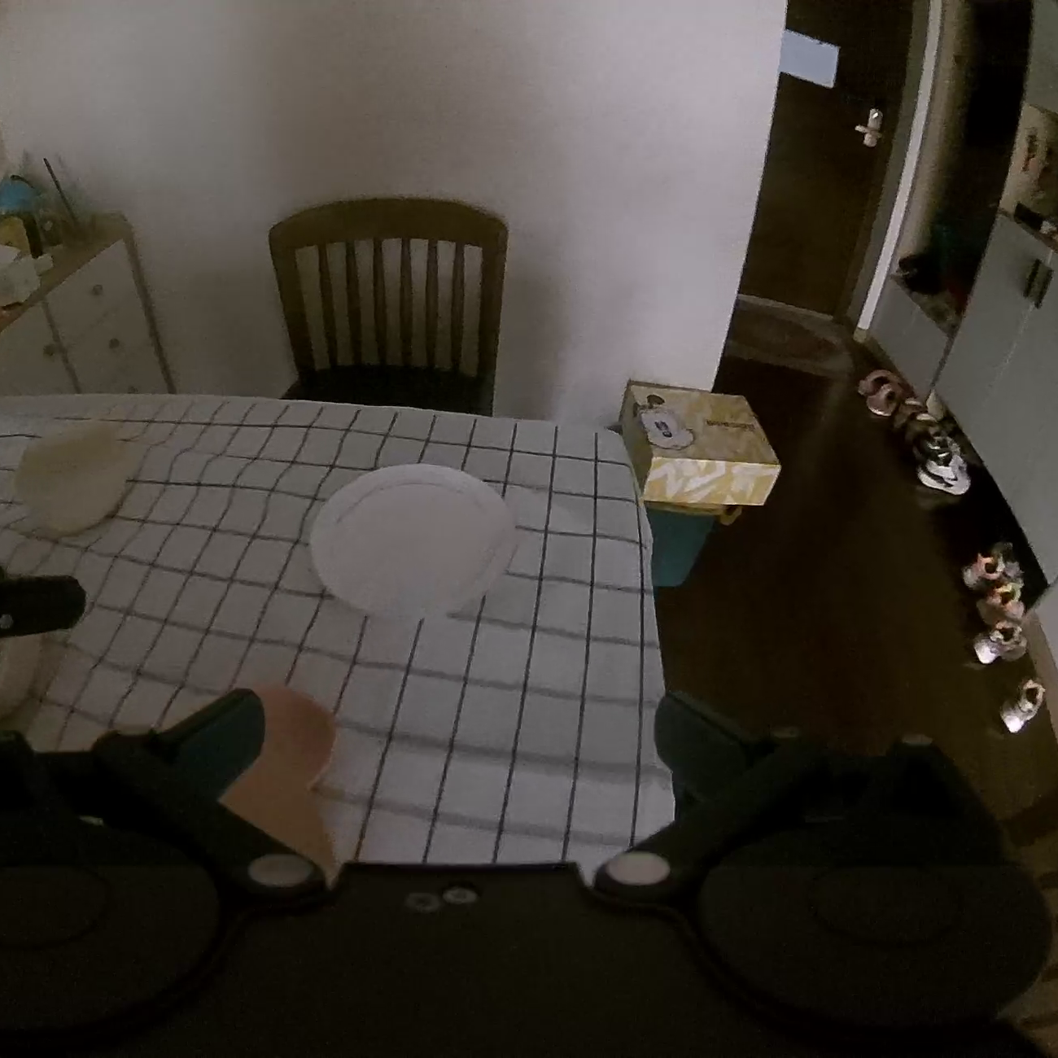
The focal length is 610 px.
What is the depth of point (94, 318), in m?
1.037
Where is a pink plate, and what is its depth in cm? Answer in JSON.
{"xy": [293, 758], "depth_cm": 32.8}
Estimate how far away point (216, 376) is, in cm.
137.7
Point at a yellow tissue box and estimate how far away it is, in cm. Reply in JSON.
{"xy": [702, 448], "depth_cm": 108.7}
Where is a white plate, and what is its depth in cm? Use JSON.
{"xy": [413, 541], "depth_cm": 47.1}
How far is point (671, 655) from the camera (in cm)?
128.2
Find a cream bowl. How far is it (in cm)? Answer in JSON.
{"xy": [67, 479], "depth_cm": 47.9}
